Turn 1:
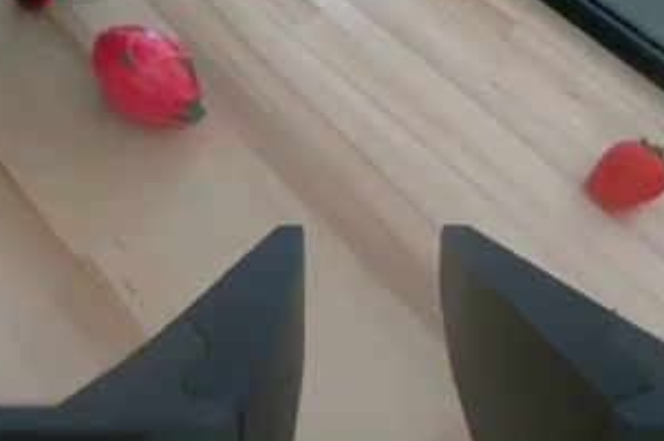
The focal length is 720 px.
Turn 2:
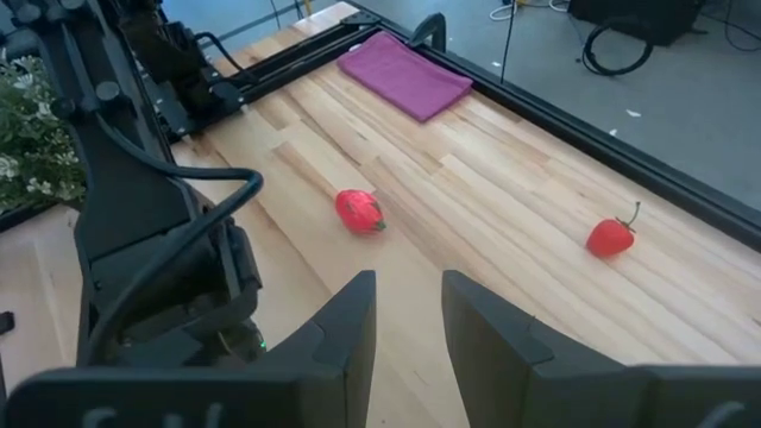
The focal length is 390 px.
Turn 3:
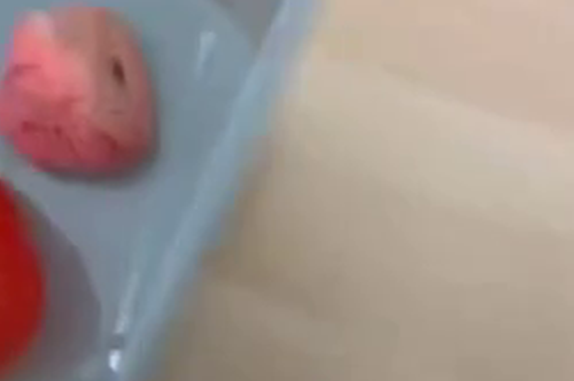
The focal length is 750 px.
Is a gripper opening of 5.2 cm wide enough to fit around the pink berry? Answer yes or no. Yes.
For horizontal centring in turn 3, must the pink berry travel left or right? Right.
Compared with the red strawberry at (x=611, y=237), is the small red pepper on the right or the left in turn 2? Left.
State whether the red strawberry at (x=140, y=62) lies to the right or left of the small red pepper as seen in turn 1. Left.
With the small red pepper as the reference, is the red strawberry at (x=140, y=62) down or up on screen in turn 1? Up.
